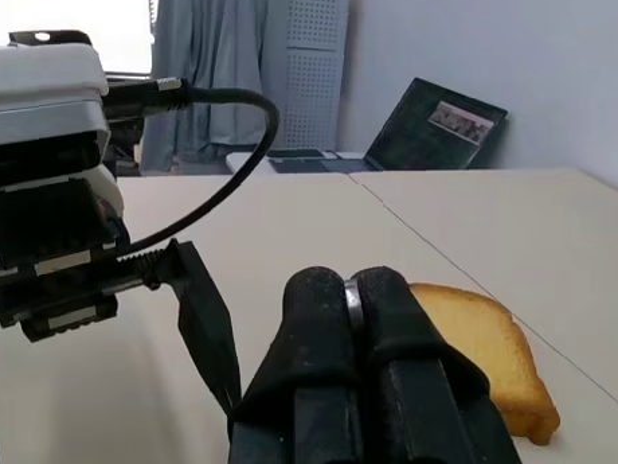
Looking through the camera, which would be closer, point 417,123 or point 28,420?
point 28,420

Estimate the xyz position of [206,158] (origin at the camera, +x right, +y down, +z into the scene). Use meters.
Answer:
(-0.262, -0.187, 1.358)

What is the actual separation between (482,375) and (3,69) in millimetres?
145

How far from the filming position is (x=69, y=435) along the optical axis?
26.5 centimetres

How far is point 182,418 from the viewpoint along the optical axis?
0.284m

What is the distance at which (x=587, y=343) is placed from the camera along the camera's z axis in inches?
15.60

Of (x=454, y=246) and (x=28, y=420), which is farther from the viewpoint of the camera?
(x=454, y=246)

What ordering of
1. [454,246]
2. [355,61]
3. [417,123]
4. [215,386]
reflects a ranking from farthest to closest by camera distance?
1. [355,61]
2. [417,123]
3. [454,246]
4. [215,386]

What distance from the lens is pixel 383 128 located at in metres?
1.202

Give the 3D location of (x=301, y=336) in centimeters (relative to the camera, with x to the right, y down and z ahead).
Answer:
(-0.1, 1.4, 7.2)

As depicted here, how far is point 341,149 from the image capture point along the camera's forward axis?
151.6cm

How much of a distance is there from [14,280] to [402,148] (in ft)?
3.343

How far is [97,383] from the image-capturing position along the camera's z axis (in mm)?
300

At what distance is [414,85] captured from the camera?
45.63 inches

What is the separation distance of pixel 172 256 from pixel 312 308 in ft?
0.442

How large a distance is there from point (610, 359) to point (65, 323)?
1.191 ft

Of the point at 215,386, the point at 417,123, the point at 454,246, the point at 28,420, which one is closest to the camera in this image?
the point at 215,386

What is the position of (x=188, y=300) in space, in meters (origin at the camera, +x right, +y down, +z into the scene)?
(-0.043, 0.025, 0.188)

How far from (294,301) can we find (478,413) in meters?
0.031

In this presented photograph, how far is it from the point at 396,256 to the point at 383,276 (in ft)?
1.365

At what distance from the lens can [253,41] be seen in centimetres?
127.8

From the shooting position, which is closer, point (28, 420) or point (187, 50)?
point (28, 420)

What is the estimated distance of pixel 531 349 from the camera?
38.1cm
